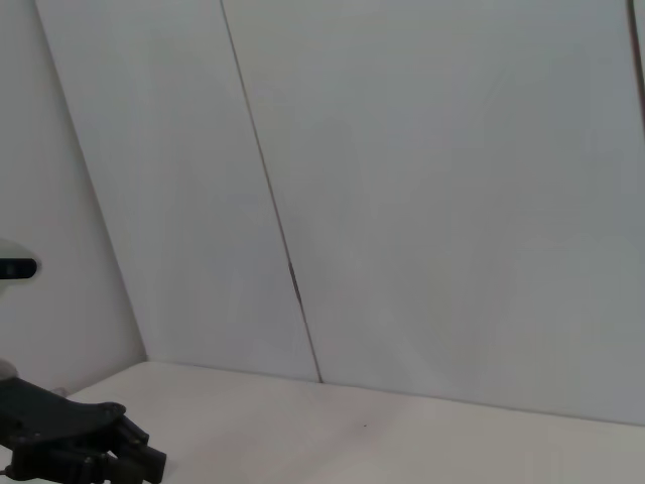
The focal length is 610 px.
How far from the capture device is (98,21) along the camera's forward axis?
0.83 metres

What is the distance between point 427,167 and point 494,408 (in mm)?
245

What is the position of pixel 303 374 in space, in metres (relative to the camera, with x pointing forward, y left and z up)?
(0.770, 0.032, -0.166)

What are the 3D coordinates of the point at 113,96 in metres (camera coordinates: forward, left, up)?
(0.861, 0.302, 0.206)

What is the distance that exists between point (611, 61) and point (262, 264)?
1.487 feet

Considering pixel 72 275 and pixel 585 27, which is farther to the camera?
pixel 72 275

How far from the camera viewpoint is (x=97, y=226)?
99.5cm

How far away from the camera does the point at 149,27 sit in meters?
0.76

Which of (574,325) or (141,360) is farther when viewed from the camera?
(141,360)

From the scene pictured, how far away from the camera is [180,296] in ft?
2.96

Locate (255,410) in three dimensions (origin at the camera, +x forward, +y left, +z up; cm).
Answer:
(72.8, 8.8, -19.9)

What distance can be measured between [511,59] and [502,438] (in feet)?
1.07

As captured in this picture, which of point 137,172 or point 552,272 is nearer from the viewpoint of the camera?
point 552,272

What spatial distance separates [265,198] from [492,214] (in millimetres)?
283

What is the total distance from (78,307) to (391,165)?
24.46 inches

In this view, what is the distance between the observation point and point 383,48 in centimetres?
55.1

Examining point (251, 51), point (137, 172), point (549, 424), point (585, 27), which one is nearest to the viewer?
point (585, 27)

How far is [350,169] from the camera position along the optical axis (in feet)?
2.03

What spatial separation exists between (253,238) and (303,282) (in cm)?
9.0

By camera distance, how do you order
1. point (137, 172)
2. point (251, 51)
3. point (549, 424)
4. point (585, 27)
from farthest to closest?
point (137, 172) > point (251, 51) > point (549, 424) > point (585, 27)

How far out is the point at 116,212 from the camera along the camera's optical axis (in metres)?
0.96

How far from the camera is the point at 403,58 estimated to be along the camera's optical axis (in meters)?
0.54

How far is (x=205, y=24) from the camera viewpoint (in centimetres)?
69.1
